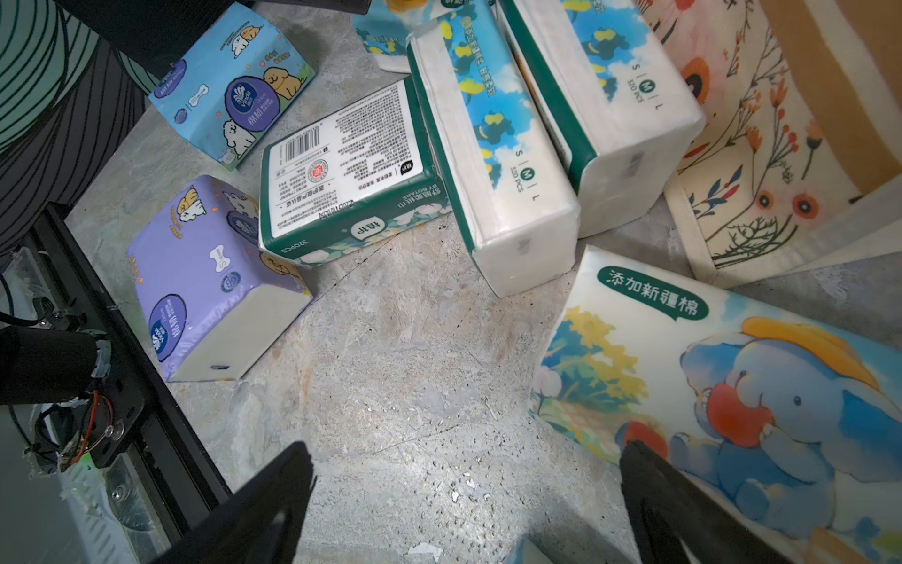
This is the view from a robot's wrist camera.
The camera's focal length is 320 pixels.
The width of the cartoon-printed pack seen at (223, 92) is 129mm.
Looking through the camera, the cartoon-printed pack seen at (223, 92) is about 294mm away.
